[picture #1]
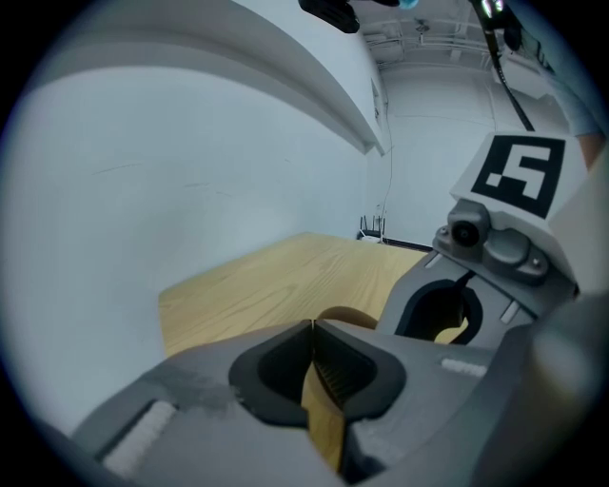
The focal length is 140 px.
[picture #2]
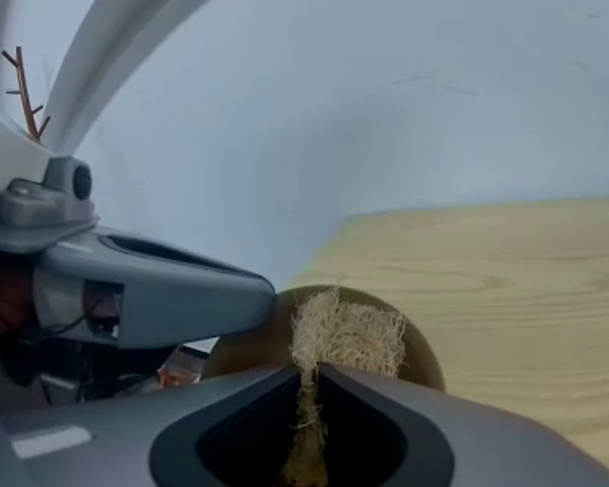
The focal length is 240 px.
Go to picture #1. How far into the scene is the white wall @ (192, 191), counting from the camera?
29.0 cm
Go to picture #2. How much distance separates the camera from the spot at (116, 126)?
72.5 cm
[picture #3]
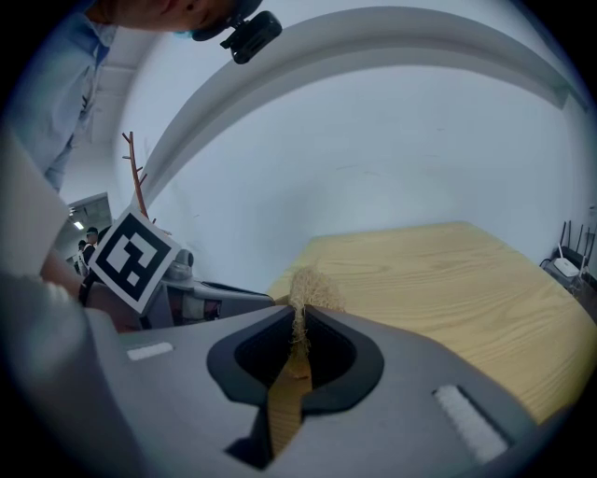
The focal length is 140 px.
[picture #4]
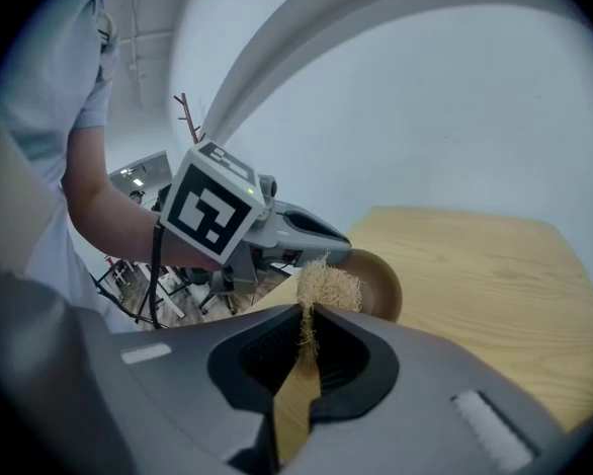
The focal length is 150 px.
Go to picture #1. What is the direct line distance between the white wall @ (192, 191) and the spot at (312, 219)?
54.8 cm
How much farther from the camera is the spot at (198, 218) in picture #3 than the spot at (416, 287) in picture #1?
71.3 cm
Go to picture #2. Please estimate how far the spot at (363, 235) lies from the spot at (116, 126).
96.3 cm
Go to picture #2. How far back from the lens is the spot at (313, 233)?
56.0 cm
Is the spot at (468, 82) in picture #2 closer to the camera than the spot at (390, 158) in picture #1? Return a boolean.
True
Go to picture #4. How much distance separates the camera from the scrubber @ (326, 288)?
11.9 cm
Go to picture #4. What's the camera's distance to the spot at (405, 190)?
39.5 cm
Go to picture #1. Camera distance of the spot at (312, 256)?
42.3 cm
